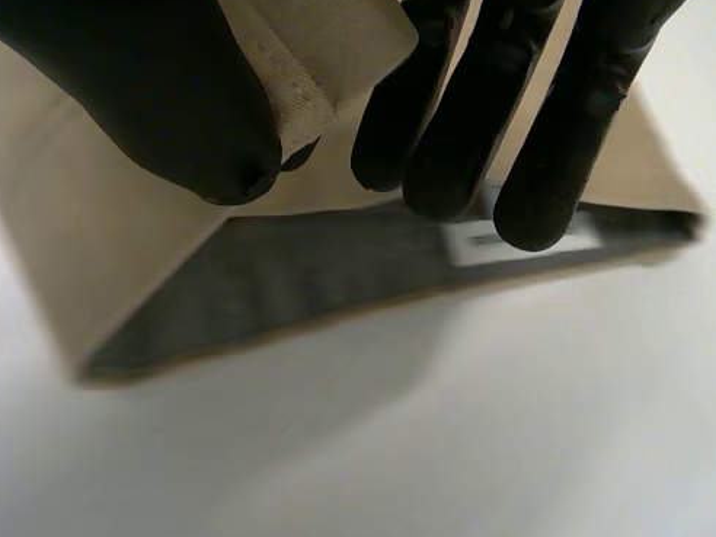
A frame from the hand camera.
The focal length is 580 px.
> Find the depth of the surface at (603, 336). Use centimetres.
Depth: 22.2 cm.
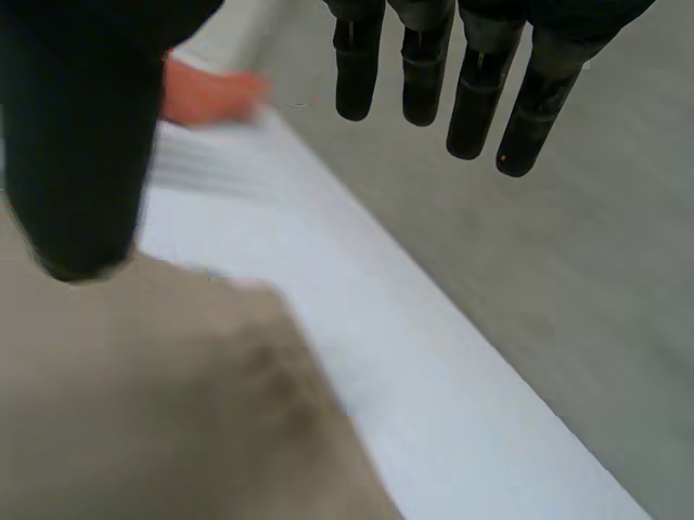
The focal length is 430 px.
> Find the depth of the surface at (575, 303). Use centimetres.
Depth: 58.0 cm.
